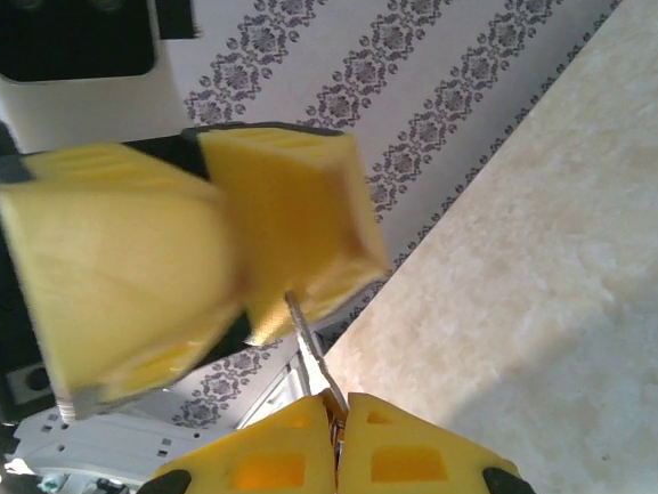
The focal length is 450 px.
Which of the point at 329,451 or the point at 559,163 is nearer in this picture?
the point at 329,451

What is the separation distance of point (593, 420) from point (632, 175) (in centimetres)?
24.4

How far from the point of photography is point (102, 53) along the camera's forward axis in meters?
0.124

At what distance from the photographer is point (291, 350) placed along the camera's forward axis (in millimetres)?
760

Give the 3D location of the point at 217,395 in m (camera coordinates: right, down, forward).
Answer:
(-0.190, 0.252, 0.759)

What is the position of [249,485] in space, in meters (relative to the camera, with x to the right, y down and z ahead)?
(-0.013, 0.038, 0.070)

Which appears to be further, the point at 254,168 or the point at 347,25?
the point at 347,25

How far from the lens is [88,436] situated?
1.286 ft

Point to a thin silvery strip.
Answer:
(303, 331)

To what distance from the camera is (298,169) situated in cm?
8.1

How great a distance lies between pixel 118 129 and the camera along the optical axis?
0.440ft

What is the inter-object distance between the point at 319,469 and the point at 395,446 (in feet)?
0.045

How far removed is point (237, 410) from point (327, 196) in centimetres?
77.5

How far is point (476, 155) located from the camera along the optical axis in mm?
715

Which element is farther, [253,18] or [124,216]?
[253,18]

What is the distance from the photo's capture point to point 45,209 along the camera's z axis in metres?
0.063

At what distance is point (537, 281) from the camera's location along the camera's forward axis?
45.5cm
